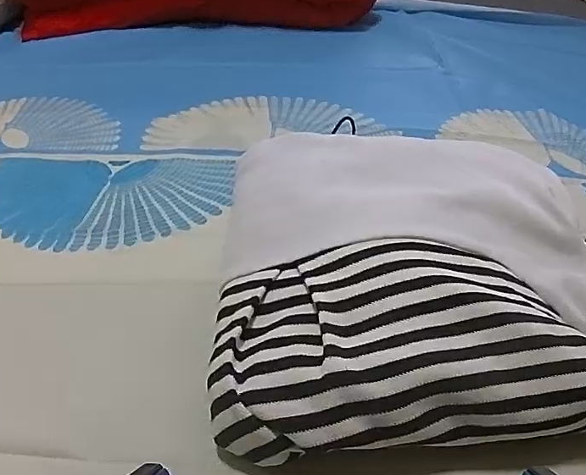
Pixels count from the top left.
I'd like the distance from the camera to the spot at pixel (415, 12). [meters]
1.087
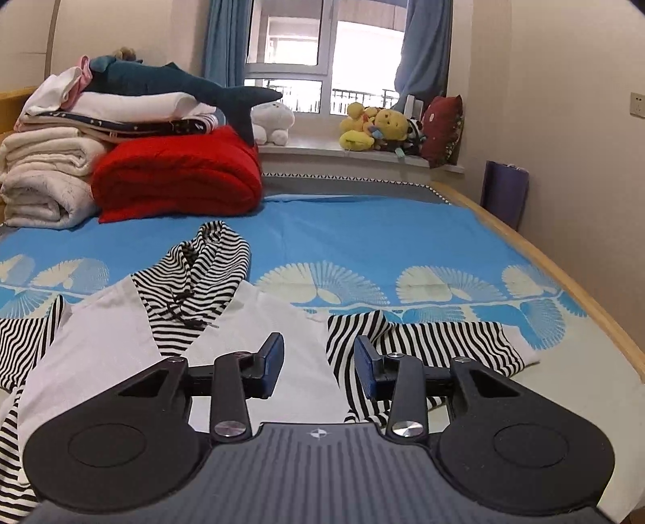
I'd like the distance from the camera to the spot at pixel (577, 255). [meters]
0.851
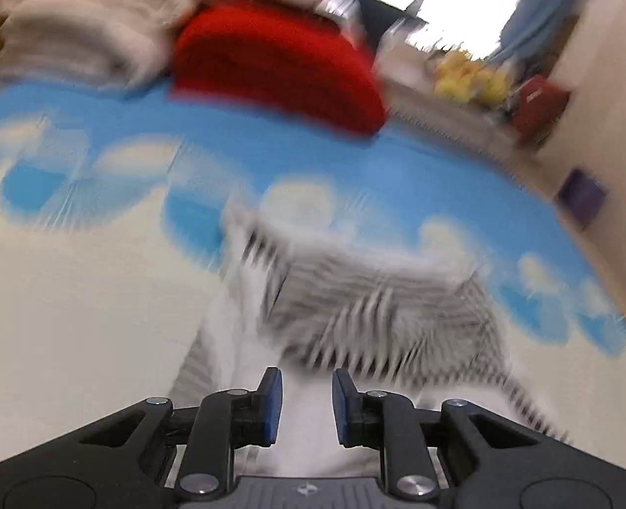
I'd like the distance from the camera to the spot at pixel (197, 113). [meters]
0.787
